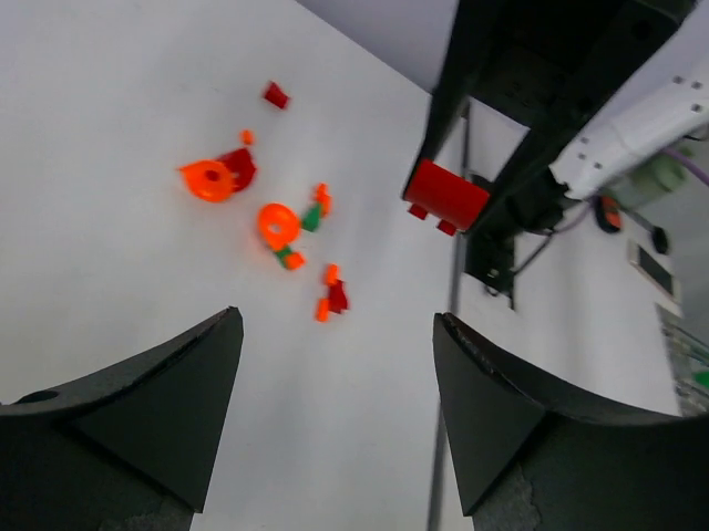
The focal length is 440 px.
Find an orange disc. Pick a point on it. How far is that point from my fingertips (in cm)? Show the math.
Where the fingertips would meet: pixel (335, 319), depth ~ 14.9 cm
Orange disc: pixel (207, 177), depth ~ 44.0 cm
Ahead = object depth - fingertip depth = 44.0 - 14.9 = 29.1 cm
Right of the fingertips ~ -14.2 cm
Down from the fingertips ~ -11.0 cm
Total distance = sqrt(ahead**2 + right**2 + down**2) = sqrt(29.1**2 + (-14.2)**2 + (-11.0)**2) = 34.2 cm
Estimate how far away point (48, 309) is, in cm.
33.5
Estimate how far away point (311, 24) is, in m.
0.665
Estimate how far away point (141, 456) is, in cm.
8.2
